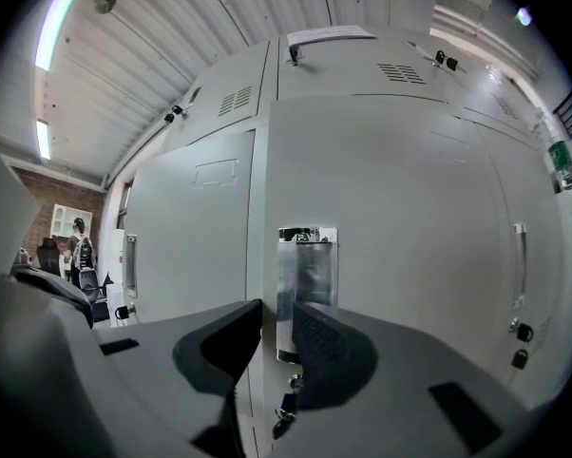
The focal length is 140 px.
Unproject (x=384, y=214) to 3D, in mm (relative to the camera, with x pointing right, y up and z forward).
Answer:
(93, 14, 121)

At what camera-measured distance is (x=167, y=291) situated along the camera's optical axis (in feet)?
0.497

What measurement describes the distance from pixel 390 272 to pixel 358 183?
0.089 meters

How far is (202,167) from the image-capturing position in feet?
0.566

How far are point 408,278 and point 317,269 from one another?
0.077 meters

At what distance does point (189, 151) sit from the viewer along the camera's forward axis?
0.181 m

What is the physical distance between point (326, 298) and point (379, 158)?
148 millimetres

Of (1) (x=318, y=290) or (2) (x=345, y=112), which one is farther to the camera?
(2) (x=345, y=112)

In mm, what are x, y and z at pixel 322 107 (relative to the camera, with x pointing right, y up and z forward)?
(47, 149, 144)

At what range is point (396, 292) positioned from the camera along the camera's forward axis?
100 millimetres

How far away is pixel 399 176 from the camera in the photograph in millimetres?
122

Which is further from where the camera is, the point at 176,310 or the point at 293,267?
the point at 176,310

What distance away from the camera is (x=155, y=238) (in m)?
0.165

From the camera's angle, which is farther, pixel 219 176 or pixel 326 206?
pixel 219 176

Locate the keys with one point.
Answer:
[281,412]

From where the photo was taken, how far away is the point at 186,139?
0.226 metres

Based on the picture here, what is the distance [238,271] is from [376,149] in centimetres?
19.7

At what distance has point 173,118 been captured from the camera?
0.770 ft
